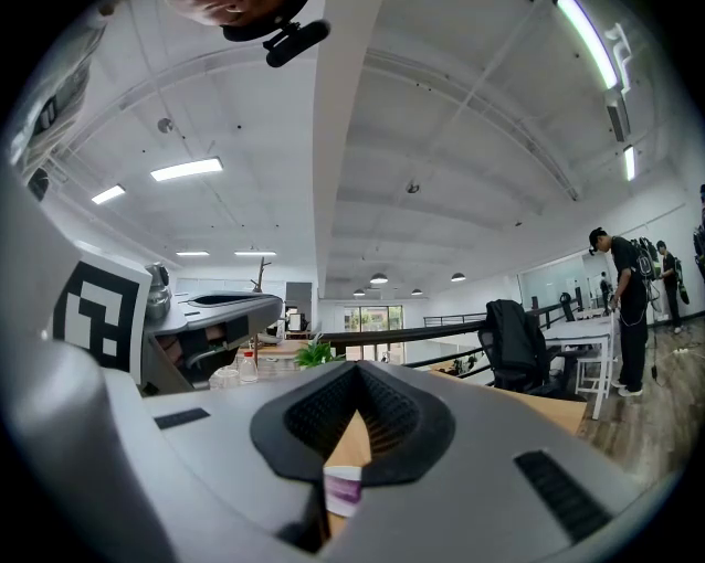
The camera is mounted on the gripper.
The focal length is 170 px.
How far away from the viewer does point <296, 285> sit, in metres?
5.424
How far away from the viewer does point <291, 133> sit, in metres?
1.879
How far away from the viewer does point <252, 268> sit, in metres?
5.092
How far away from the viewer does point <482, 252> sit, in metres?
5.021
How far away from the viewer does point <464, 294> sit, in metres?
5.866
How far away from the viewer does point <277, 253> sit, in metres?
5.440
